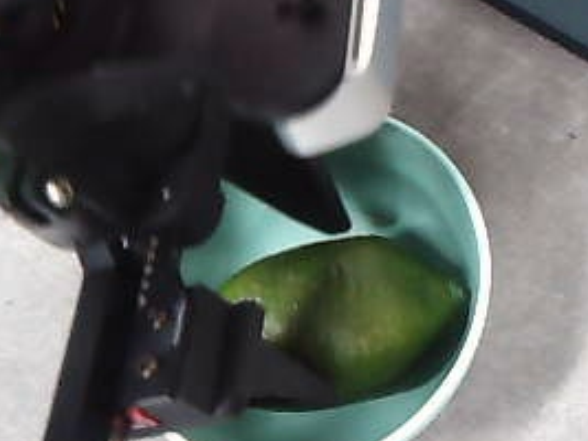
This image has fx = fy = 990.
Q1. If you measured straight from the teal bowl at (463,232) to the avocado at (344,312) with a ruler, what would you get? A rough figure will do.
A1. 4 centimeters

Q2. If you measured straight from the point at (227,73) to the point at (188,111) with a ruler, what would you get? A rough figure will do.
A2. 4 centimeters

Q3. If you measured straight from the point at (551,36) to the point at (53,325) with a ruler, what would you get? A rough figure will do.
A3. 22 centimeters

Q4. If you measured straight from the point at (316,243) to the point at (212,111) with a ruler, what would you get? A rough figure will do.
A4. 11 centimeters

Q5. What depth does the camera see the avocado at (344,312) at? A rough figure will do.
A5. 30 centimeters

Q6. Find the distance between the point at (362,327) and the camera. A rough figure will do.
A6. 29 centimeters

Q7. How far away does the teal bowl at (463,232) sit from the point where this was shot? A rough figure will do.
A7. 30 centimeters

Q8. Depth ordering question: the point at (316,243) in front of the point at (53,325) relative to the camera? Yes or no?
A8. Yes

